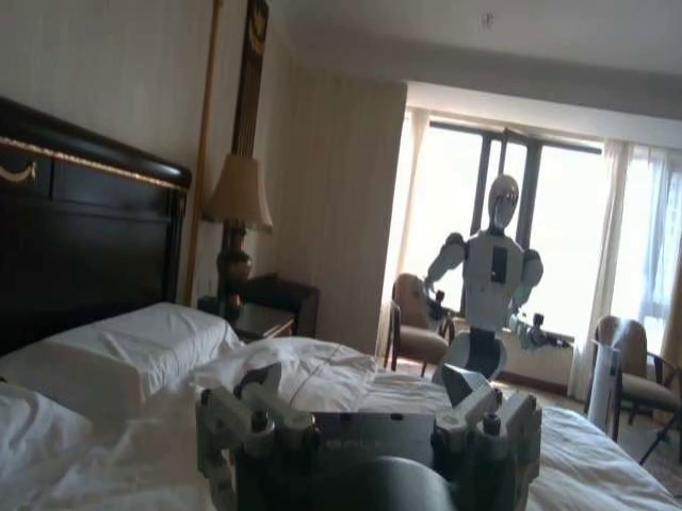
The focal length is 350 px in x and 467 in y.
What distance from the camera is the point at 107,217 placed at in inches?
54.93

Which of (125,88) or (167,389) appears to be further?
(125,88)

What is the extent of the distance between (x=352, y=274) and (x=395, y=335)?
628mm

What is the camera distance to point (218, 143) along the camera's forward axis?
2239mm

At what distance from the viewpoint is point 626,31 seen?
2.560m

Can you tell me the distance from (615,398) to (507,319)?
7.404 feet

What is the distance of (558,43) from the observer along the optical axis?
9.272 ft

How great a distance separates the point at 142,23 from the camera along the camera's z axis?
4.933 ft

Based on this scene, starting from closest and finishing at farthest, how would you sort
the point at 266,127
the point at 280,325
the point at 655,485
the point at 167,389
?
the point at 167,389 < the point at 655,485 < the point at 280,325 < the point at 266,127

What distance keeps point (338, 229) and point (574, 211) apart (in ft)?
10.080

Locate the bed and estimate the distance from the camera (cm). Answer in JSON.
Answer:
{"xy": [597, 457], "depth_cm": 120.4}

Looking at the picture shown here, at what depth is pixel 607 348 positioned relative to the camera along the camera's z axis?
3083 millimetres

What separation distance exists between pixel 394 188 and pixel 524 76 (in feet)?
4.612

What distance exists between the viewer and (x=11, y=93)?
3.398 feet

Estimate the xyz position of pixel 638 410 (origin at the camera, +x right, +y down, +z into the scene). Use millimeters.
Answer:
(3342, 1299, 3934)

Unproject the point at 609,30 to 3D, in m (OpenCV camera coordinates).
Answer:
(1.964, -1.284, 2.578)

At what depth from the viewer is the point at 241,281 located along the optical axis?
2157 mm

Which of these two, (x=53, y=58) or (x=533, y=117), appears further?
(x=533, y=117)
